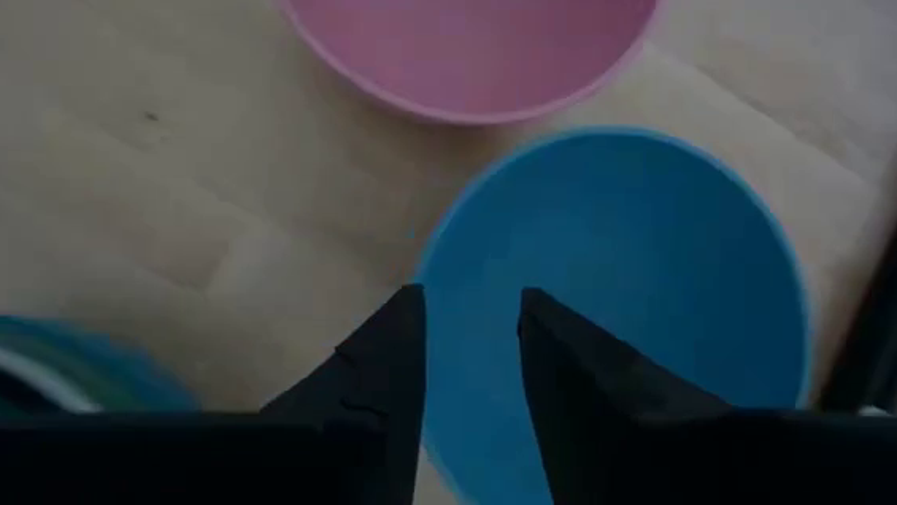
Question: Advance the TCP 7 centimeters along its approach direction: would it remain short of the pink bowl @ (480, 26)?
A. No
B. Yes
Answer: B

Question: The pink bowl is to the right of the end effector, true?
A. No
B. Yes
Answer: B

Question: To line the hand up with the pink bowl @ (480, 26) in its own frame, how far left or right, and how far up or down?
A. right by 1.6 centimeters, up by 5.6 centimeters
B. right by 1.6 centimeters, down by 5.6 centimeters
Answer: A

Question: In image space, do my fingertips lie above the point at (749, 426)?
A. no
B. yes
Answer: B

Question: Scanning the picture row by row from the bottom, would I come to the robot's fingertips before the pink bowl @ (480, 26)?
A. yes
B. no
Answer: A

